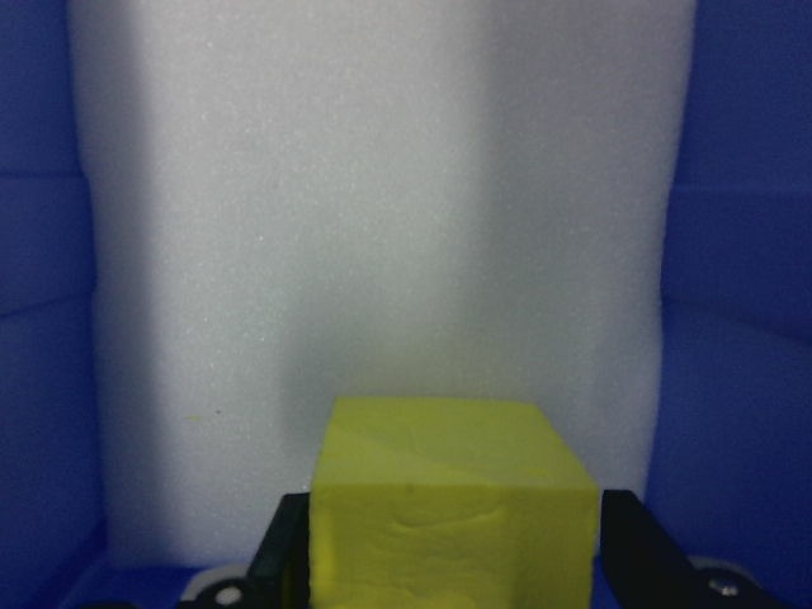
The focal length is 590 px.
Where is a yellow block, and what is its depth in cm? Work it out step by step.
Position in the image: (451, 501)
Endpoints: (310, 503), (599, 503)
Span in pixels = 599 - 310 = 289 px
Real span ≈ 6.1 cm
Depth = focal length × real span / span in pixels = 590 × 6.1 / 289 = 12.5 cm
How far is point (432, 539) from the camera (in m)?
0.126
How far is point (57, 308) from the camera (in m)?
0.155
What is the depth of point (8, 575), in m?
0.139
